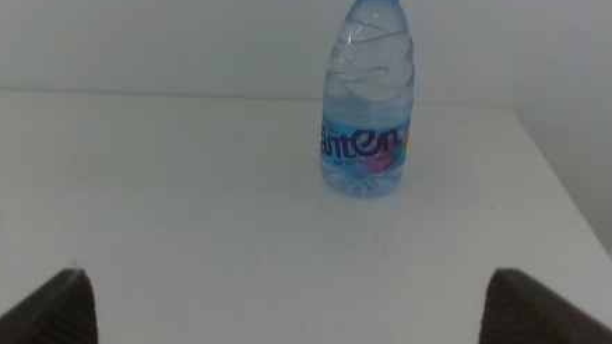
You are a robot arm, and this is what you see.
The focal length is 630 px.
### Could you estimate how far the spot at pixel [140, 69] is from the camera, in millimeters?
I'd say 633 millimeters.

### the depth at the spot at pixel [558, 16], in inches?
It's roughly 23.6 inches from the lens.

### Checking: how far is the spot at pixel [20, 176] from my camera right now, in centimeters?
That's 47.9 centimeters.

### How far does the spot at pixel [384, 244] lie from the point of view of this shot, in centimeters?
Somewhere near 43.8 centimeters.

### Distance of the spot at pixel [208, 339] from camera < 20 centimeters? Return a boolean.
False

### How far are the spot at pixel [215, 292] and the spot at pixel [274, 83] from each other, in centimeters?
Roughly 30.4 centimeters.

